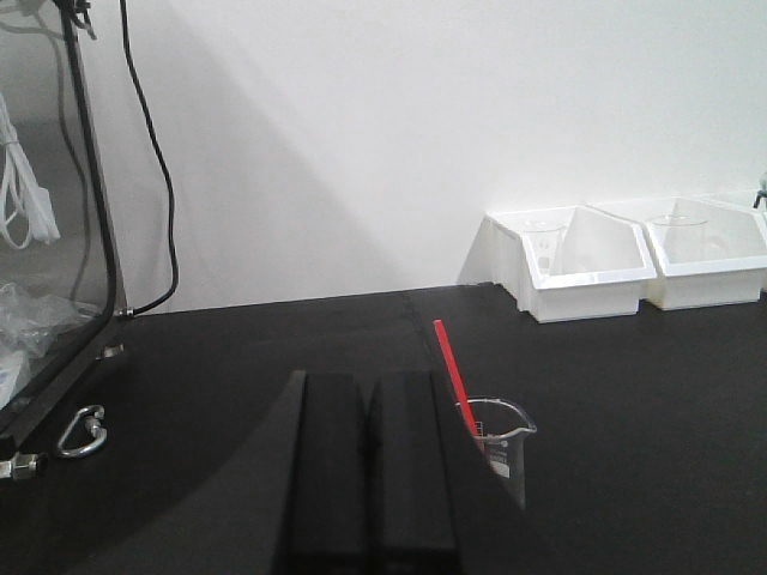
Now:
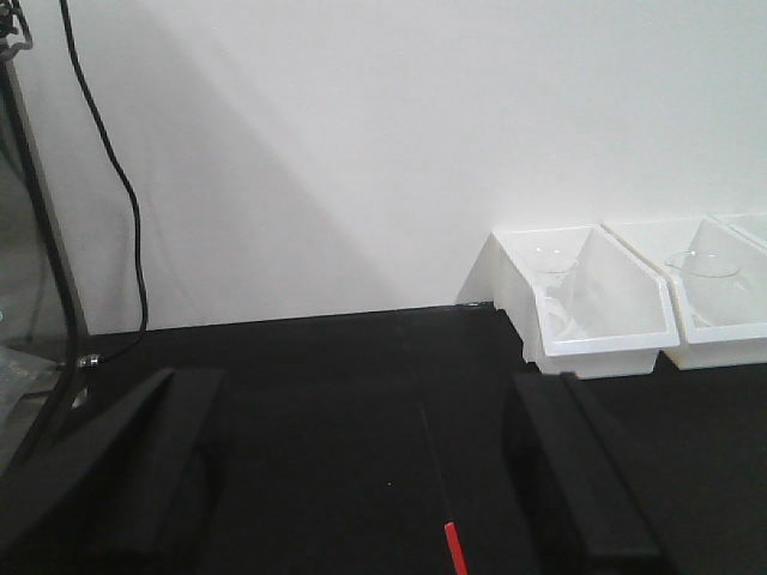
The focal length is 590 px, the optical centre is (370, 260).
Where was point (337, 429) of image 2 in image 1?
[348, 357]
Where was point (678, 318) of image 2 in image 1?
[654, 257]
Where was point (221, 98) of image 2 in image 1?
[246, 97]
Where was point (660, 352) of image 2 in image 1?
[643, 299]
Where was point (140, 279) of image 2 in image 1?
[173, 250]
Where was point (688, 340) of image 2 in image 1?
[664, 274]
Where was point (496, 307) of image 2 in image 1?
[494, 282]
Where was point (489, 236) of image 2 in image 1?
[484, 218]
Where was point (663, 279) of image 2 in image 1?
[638, 226]
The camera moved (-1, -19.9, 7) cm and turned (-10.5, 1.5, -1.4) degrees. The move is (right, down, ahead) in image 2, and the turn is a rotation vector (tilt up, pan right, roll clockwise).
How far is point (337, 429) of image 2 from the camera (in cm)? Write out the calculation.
Same point in image 1: (348, 357)
Lens distortion: small
Without the rotation = (348, 357) rotated by (10.5, -1.5, 1.4) degrees = (332, 247)
Disparity in y = 247 - 429 = -182 px
Pixels from centre = 247 - 260 = -13 px
Depth = (focal length · move down - pixels from centre · move ahead) / disparity = (590 · (-19.9) - (-13) · 7) / (-182) = (-11741 - (-91)) / (-182) = -11650 / (-182) = 64.0 cm
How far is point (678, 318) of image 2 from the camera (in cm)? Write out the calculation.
Same point in image 1: (654, 257)
Lens distortion: small
Without the rotation = (654, 257) rotated by (10.5, -1.5, 1.4) degrees = (641, 155)
Disparity in y = 155 - 318 = -163 px
Pixels from centre = 155 - 260 = -105 px
Depth = (focal length · move down - pixels from centre · move ahead) / disparity = (590 · (-19.9) - (-105) · 7) / (-163) = (-11741 - (-735)) / (-163) = -11006 / (-163) = 67.5 cm
